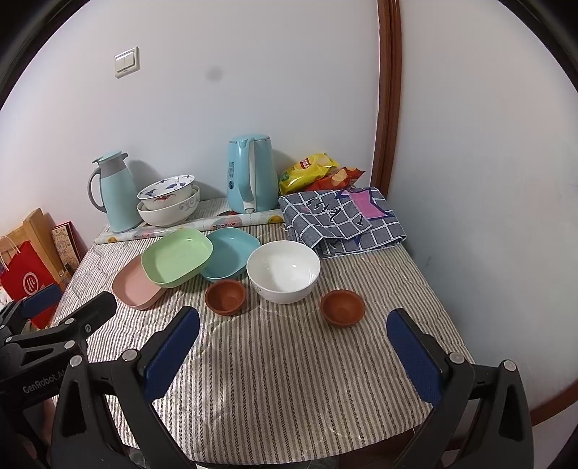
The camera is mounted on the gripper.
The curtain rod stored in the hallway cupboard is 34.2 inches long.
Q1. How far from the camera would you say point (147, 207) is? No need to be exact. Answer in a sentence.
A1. I'd estimate 51 cm.

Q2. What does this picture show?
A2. A gripper's two dark jaws reach toward a table with a striped cover, set with colourful plates, bowls, jugs, snack packets and a folded checked cloth.

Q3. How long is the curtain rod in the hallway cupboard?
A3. 34.2 inches

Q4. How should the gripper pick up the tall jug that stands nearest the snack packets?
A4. Hold it by its handle or around its body and keep it upright in case there is liquid inside.

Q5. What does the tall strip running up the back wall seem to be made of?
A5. Brown wood

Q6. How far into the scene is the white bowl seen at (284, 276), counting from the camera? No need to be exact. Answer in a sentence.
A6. It's roughly 40 cm from the lens.

